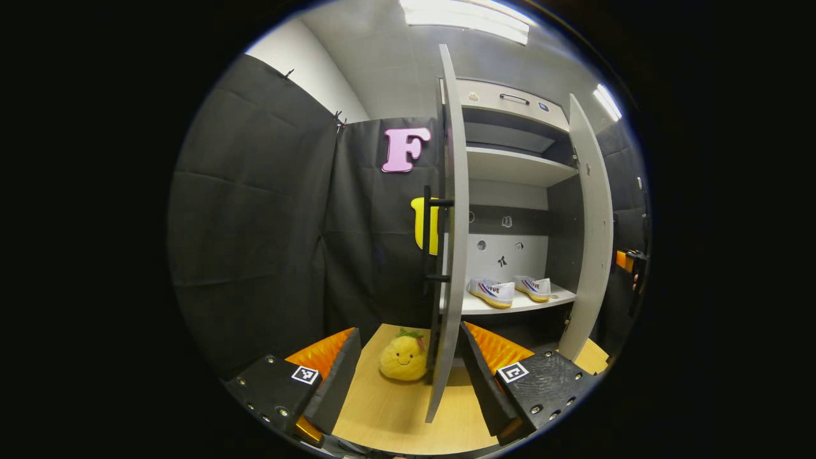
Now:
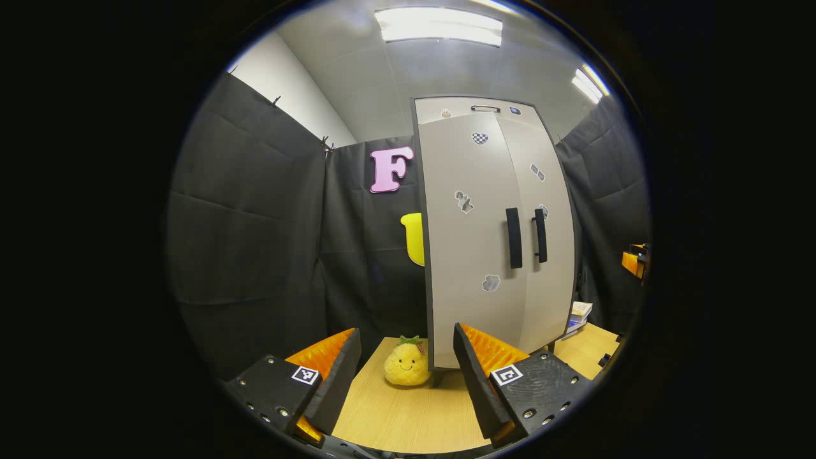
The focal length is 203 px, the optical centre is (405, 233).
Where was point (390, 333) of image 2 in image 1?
[388, 320]
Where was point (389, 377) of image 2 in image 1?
[384, 369]
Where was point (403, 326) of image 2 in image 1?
[403, 313]
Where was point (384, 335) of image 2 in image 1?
[382, 321]
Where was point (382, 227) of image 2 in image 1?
[391, 209]
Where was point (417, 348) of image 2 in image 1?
[417, 342]
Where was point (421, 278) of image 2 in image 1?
[429, 267]
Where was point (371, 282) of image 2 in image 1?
[374, 265]
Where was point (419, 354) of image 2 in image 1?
[419, 349]
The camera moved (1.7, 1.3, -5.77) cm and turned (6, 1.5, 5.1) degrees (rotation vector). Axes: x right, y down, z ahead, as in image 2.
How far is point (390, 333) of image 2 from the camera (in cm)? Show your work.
Same point in image 1: (388, 320)
Lens distortion: too large to triangulate
Depth ≈ 114.8 cm
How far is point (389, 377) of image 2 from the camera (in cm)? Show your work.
Same point in image 1: (384, 369)
Lens distortion: too large to triangulate
Depth ≈ 57.5 cm
